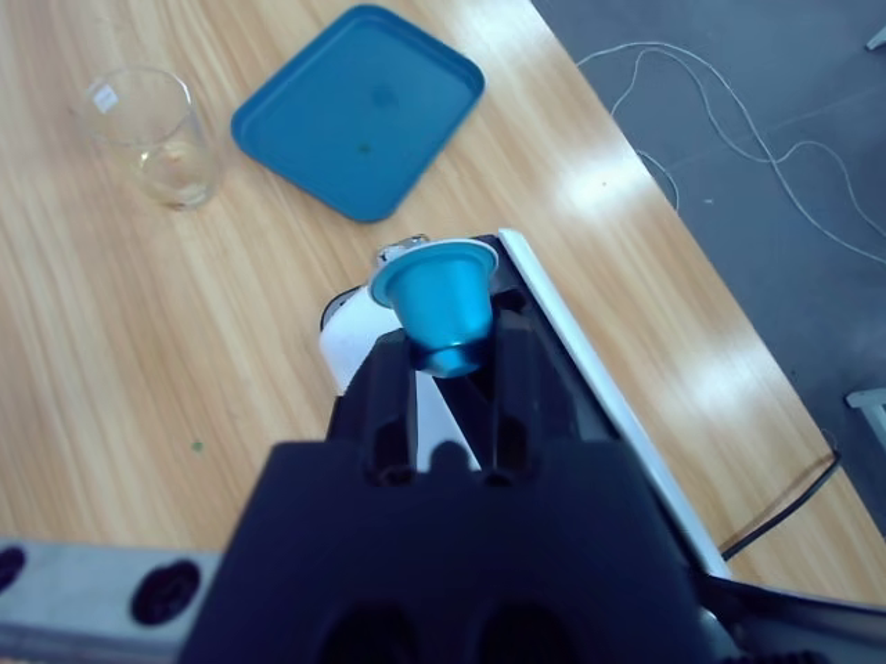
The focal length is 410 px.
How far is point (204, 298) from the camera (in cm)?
33.6
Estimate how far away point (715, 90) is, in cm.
169.2
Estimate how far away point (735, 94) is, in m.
1.71
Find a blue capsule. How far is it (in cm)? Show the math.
Location: (435, 305)
Endpoints: (433, 242), (433, 375)
Size in the image = 375 - 242 = 133 px
Physical size ~ 3.7 cm
Distance = focal length * physical size / size in the image = 410 * 3.7 / 133 = 11.4 cm
